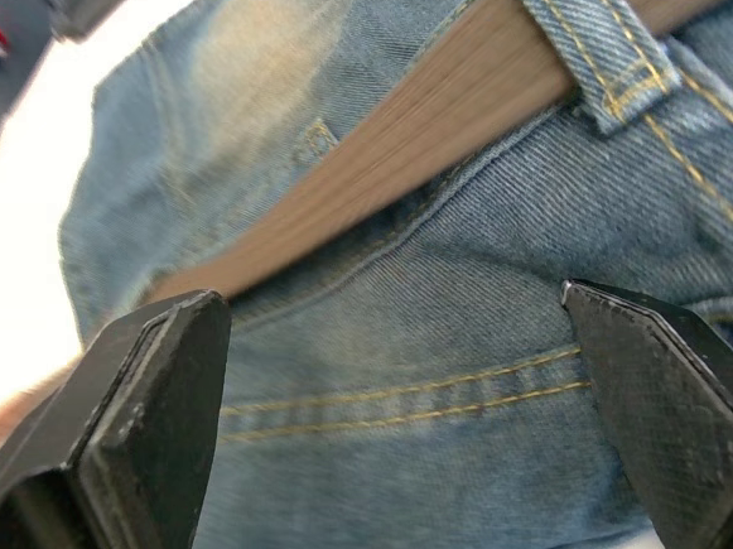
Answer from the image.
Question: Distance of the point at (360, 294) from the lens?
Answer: That's 12.5 centimetres.

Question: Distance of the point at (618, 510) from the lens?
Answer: That's 9.1 centimetres.

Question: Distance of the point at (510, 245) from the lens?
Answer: That's 10.3 centimetres.

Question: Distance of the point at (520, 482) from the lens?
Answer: That's 9.8 centimetres.

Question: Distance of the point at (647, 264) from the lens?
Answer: That's 8.7 centimetres.

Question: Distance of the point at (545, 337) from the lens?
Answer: That's 10.1 centimetres.

